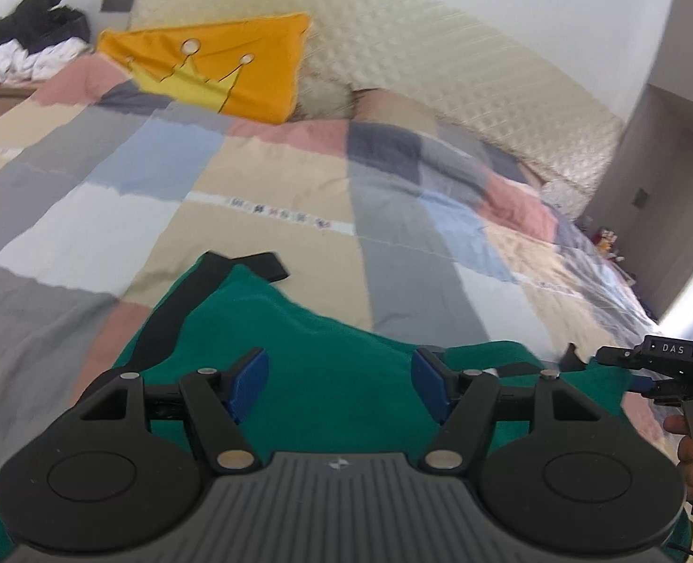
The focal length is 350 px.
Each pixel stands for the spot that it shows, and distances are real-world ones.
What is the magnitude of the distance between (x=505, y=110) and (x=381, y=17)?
492mm

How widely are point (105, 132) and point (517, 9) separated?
1.242m

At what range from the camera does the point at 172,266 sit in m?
0.322

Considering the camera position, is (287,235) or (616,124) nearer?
(287,235)

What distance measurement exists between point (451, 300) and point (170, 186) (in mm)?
410

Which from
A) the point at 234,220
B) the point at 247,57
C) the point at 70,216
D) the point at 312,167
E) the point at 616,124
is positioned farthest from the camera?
the point at 616,124

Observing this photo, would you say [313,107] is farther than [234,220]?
Yes

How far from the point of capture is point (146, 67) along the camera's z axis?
660 millimetres

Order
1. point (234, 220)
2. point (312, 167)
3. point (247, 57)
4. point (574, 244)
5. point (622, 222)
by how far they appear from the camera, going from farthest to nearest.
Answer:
1. point (622, 222)
2. point (574, 244)
3. point (247, 57)
4. point (312, 167)
5. point (234, 220)

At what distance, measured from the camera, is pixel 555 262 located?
0.746m

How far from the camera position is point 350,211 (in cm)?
54.3

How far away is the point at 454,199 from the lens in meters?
0.755

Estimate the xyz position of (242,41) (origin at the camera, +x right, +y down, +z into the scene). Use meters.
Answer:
(-0.262, -0.609, 0.720)

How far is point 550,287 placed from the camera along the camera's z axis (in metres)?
0.650

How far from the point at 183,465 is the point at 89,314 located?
26.2 centimetres

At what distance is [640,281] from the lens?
47.75 inches

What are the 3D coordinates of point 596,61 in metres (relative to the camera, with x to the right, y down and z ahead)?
(0.974, -0.842, 0.900)

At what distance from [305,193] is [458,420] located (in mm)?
504

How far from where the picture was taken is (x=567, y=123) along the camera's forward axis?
0.992m

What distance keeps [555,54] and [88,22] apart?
5.568ft

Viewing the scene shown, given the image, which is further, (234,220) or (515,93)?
(515,93)

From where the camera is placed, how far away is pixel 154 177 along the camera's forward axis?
16.92 inches

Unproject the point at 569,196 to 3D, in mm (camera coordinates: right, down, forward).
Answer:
(878, -328, 1158)
